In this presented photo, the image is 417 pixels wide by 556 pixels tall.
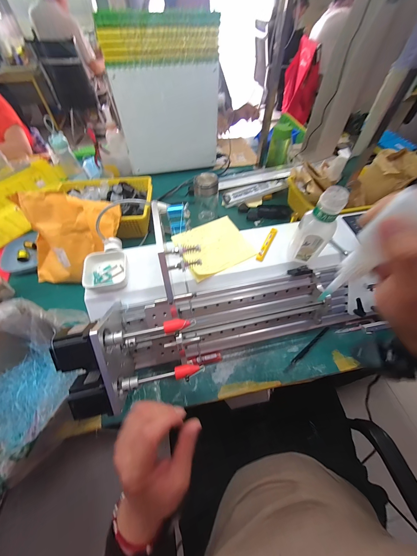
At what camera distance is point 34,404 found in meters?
0.404

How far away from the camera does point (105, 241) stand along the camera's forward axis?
48.2 centimetres

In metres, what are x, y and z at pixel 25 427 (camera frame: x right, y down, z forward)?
(-0.331, 0.270, 0.390)

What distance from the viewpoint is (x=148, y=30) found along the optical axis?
59.9cm

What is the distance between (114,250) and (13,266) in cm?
37.4

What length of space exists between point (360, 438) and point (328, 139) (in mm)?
933

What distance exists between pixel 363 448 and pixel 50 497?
1.126 m

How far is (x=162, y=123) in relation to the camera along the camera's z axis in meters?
0.786

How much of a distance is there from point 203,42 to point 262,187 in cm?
44.7

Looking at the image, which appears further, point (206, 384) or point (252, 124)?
point (252, 124)

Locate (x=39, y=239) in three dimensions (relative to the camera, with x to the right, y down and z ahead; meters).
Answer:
(-0.446, -0.101, 0.570)

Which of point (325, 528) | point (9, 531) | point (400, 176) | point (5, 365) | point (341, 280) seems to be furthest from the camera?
point (9, 531)

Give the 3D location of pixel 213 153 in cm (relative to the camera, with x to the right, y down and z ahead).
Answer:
(1.9, -51.9, 90.1)

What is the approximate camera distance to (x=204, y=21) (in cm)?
61.4

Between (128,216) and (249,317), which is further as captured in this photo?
(128,216)

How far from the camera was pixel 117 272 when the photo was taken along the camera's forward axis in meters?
0.452

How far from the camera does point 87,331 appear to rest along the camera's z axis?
301mm

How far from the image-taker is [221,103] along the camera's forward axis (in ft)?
2.592

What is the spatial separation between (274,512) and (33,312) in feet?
1.700

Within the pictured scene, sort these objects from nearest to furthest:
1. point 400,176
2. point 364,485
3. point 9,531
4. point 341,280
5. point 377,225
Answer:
1. point 377,225
2. point 341,280
3. point 364,485
4. point 400,176
5. point 9,531

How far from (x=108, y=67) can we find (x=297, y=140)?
0.808m

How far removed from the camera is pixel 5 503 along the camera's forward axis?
2.760ft

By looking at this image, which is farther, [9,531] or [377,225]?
[9,531]
